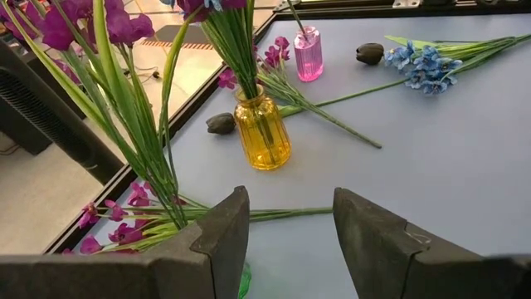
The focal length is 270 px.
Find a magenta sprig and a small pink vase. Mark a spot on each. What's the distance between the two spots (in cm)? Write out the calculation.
Magenta sprig: at (117, 232), depth ≈ 30.4 cm
Small pink vase: at (307, 53), depth ≈ 46.1 cm
Gap across the image ≈ 35.4 cm
Depth gap = 46.1 - 30.4 = 15.7 cm
Straight-line distance = √(gap across the image² + depth gap²) = √(35.4² + 15.7²) = 38.7 cm
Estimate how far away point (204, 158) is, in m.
0.42
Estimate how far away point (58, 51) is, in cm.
16.0
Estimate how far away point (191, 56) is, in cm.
270.9
